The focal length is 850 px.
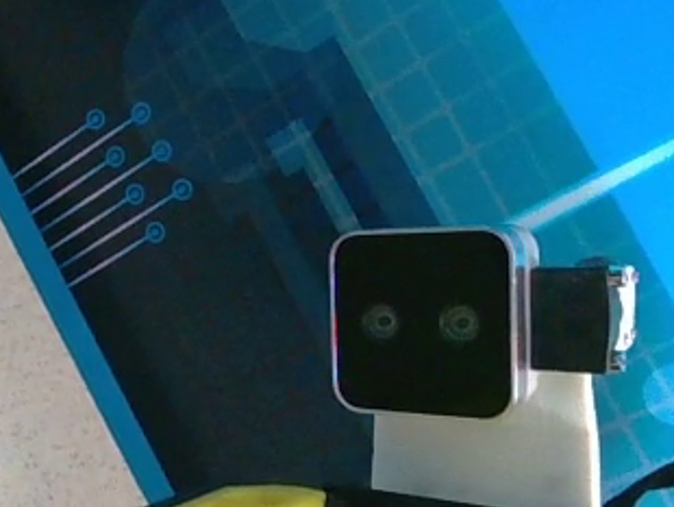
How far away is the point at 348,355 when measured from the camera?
0.659 ft

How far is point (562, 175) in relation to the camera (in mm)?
632

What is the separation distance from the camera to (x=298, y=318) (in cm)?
67.8

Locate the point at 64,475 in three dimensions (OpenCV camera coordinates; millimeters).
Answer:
(-192, 156, 569)

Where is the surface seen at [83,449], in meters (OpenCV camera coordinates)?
(-0.189, 0.146, 0.606)

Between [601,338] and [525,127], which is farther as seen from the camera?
[525,127]

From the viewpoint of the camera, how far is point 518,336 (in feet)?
0.611

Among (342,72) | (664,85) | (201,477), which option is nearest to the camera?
(664,85)

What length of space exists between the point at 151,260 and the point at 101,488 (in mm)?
198

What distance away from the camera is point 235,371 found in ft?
2.271

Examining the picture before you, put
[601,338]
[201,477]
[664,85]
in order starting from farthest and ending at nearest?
[201,477]
[664,85]
[601,338]

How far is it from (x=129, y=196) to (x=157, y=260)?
0.059 metres

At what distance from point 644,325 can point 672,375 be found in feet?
0.128

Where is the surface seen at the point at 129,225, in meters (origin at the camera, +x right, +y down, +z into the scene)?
(-0.177, -0.024, 0.706)

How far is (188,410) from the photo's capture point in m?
0.704

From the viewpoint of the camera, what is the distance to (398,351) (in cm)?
19.6

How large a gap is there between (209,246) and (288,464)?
7.44 inches

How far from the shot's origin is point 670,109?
615 mm

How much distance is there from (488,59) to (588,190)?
116 mm

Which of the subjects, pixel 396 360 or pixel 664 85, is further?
pixel 664 85

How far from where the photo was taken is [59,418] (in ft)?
1.967

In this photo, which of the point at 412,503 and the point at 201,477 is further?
the point at 201,477

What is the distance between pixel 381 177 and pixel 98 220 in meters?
0.245
